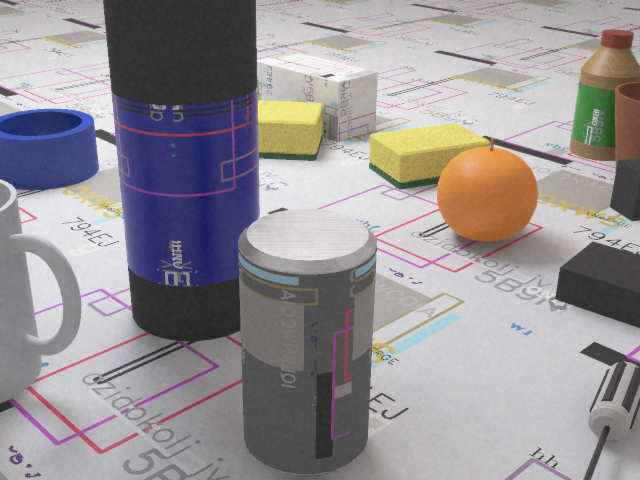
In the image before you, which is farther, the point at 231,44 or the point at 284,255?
the point at 231,44

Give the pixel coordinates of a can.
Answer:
(306, 339)

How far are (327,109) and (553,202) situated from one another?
266mm

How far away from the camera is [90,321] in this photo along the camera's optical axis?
557 mm

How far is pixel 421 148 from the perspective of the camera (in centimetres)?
77.6

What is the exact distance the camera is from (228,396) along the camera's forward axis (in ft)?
1.587

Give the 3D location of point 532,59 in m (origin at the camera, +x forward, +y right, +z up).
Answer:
(1.266, 0.321, 0.272)

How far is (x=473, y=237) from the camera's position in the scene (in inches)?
25.98

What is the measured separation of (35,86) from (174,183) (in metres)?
0.681

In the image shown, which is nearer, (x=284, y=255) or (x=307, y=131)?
(x=284, y=255)

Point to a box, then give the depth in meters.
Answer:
[324, 87], 0.886 meters

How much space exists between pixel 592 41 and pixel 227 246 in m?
1.064

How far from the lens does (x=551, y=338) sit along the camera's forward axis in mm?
546

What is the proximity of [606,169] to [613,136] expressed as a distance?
0.037 meters

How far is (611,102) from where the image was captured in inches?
32.75

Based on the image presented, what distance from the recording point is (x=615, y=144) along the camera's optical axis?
2.679ft

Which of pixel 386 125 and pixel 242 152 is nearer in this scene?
pixel 242 152

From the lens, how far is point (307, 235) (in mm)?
395

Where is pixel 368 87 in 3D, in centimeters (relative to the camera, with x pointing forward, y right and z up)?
(90.8, 5.2, 16.5)
